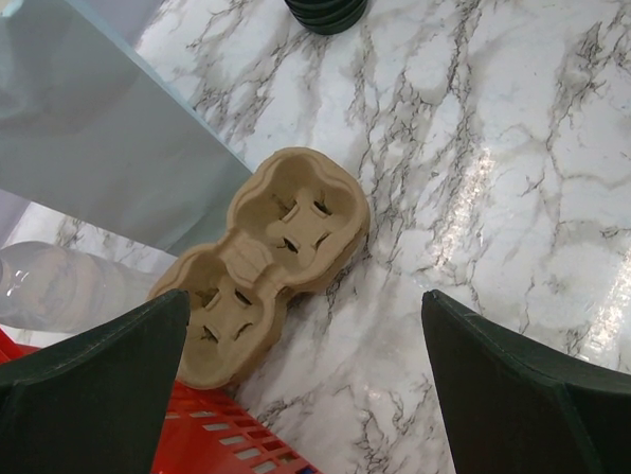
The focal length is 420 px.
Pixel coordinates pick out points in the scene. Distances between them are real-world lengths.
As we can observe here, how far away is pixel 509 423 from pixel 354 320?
0.297 meters

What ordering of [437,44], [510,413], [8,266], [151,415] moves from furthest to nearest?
[437,44]
[8,266]
[151,415]
[510,413]

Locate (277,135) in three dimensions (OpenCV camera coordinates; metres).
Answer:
(-0.040, -0.109, 0.451)

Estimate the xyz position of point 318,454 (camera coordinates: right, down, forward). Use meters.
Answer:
(0.002, 0.188, 0.352)

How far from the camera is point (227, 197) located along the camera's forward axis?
1.281ft

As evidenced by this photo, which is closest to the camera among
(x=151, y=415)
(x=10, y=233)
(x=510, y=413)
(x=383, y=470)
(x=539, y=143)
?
(x=510, y=413)

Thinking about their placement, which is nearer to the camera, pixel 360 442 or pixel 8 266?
pixel 8 266

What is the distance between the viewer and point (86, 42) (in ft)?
0.720

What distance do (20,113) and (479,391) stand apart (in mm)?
257

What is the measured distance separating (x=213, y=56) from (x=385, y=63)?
0.212 m

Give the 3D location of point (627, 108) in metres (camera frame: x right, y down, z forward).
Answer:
(0.273, -0.112, 0.358)

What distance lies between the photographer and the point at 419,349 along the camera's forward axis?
35.2cm

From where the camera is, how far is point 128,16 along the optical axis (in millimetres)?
538

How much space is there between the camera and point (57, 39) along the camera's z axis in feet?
0.686

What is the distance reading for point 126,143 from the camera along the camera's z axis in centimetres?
28.3

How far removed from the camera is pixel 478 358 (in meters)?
0.097

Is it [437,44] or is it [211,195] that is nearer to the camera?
[211,195]

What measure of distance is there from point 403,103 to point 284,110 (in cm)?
12.9

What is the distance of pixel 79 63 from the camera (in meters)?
0.224

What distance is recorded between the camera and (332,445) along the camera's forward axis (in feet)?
1.150

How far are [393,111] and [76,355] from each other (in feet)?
1.273

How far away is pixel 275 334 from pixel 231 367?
43 millimetres

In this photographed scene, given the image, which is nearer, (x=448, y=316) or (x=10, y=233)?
(x=448, y=316)
